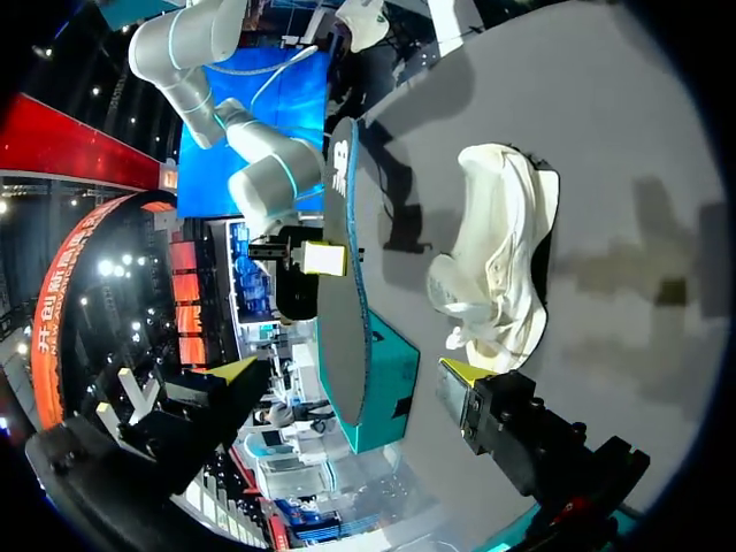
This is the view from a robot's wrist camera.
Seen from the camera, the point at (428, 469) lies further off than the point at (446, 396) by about 34.7 cm.
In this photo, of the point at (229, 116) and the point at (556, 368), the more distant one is the point at (229, 116).
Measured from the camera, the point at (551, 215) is 20.6 cm away.
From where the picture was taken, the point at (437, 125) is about 37.5 cm away.
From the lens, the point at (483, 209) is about 23.4 cm away.
